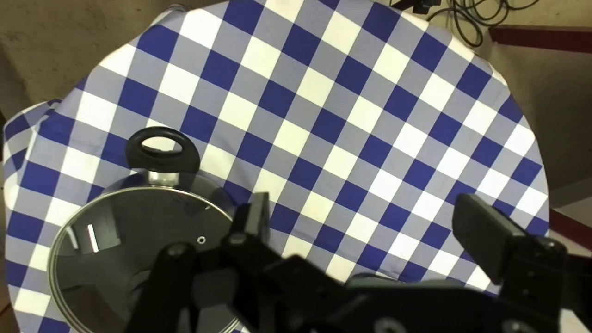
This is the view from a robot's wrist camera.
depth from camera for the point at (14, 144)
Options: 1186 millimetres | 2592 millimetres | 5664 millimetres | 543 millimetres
543 millimetres
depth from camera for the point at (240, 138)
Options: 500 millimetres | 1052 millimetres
500 millimetres
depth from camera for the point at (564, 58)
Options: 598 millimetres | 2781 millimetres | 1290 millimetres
1290 millimetres
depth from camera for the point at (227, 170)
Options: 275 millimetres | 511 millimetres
511 millimetres
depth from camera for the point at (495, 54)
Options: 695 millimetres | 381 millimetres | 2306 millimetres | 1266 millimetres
1266 millimetres
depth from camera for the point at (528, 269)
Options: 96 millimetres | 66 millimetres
96 millimetres
